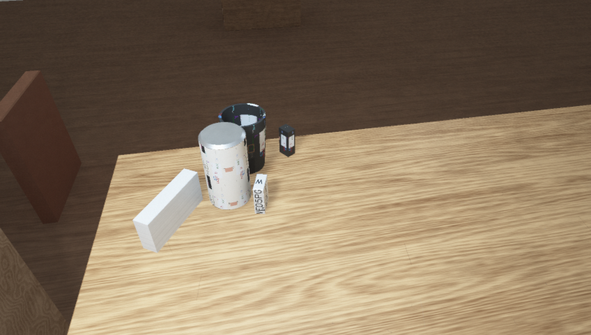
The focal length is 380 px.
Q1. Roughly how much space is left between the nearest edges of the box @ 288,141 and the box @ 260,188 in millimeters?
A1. 112

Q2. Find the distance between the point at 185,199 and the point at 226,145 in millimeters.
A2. 110

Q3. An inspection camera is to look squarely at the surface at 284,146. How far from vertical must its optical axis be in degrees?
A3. 90

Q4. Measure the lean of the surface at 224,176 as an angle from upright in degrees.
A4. 0

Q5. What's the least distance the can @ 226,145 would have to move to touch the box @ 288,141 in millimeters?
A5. 105

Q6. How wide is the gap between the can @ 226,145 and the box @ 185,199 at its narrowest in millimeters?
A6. 11

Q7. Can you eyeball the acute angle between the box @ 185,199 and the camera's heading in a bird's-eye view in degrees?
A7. 22

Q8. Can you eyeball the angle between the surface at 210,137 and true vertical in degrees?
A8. 90

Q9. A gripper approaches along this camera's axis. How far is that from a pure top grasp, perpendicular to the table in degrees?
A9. 51

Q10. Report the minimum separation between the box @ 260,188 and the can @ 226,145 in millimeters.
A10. 12

